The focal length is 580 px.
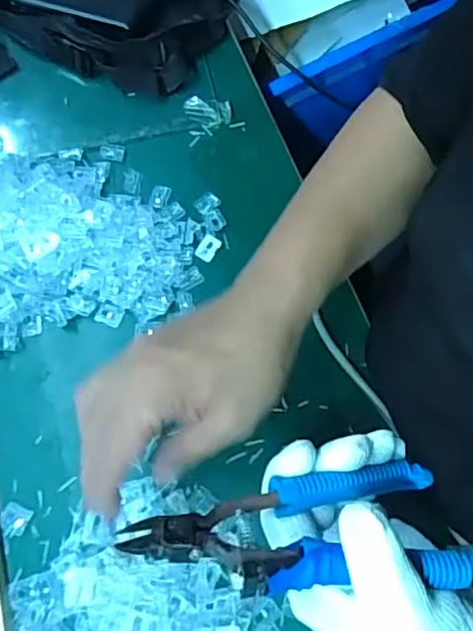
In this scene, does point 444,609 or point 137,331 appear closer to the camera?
point 444,609

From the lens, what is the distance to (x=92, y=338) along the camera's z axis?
1.616ft

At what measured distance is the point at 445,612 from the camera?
1.017 ft

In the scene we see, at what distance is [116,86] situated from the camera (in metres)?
0.557

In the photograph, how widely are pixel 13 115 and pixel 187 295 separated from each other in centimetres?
25.3

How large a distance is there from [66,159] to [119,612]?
0.359 m

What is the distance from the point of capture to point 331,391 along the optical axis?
1.493ft

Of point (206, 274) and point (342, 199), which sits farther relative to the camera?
point (206, 274)

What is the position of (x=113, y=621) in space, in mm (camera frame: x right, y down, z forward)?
(-72, 183, 410)

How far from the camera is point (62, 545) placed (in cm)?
44.2

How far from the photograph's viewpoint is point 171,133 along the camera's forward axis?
0.547 meters

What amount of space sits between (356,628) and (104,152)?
42.0 cm

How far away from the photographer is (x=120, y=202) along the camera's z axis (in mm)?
515

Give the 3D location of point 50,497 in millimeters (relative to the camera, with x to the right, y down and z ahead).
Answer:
(-126, 121, 456)

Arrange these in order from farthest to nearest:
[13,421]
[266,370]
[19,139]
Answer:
1. [19,139]
2. [13,421]
3. [266,370]

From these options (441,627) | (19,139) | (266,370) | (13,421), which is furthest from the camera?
(19,139)

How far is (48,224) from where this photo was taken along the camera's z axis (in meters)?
0.482

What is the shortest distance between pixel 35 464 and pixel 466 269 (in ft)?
1.107

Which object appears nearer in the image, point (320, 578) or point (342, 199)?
point (320, 578)

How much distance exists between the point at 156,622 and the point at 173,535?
0.121 meters

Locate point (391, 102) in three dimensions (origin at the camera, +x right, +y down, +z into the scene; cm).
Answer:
(11.6, -16.0, 41.0)

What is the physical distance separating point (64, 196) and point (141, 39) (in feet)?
0.608

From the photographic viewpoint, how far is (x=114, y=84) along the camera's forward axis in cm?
55.7
